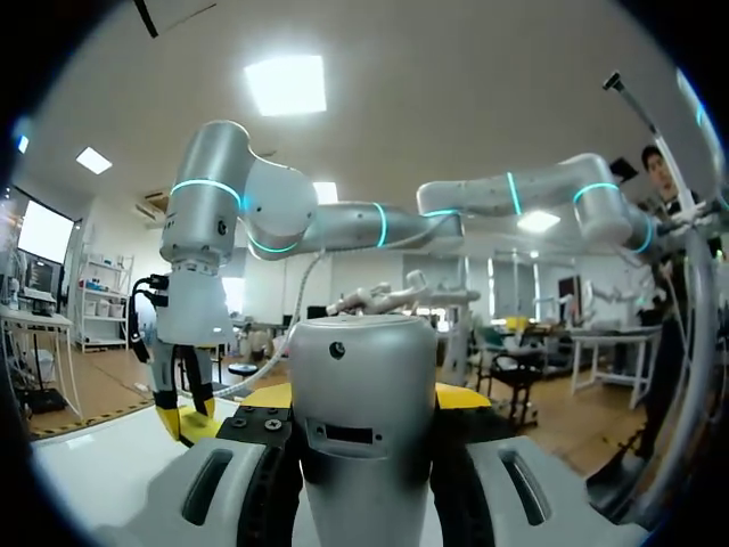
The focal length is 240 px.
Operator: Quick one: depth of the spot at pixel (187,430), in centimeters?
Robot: 17.8cm
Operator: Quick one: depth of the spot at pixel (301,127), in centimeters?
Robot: 185.1cm
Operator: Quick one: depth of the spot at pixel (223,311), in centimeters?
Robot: 22.3cm
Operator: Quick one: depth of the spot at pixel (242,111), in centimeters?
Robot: 150.3cm
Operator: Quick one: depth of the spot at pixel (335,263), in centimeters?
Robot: 470.1cm
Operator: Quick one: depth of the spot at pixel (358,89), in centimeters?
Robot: 144.5cm
